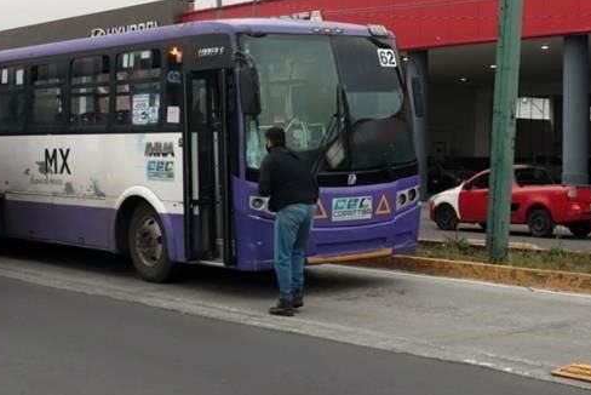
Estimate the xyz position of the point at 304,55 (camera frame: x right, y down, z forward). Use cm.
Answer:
(10, -160, 1154)

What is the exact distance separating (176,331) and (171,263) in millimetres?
2853

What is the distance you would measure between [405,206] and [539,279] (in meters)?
1.74

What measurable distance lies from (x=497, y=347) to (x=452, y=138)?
144ft

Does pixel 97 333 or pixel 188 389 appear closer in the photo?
pixel 188 389

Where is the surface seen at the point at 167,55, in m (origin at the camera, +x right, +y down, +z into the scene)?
(-1.51, -1.68, 12.09)

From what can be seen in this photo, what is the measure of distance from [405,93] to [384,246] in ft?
6.01

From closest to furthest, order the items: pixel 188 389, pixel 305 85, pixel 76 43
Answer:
pixel 188 389 < pixel 305 85 < pixel 76 43

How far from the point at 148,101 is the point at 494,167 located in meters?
4.70

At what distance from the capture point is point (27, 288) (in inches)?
487

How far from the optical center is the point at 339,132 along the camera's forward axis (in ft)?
37.7

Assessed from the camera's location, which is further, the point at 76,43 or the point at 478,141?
the point at 478,141

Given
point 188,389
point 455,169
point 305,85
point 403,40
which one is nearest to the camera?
point 188,389

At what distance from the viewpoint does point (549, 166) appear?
147ft

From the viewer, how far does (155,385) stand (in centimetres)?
741

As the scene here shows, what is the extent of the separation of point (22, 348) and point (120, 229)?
4.46 meters

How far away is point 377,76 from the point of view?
1197cm

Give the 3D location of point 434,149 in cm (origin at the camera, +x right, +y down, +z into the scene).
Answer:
(682, -237, 5111)

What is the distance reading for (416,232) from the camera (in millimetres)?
12360

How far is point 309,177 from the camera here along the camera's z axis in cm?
1021

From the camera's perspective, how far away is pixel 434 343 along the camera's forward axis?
8962 millimetres

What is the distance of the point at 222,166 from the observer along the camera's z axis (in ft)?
37.6
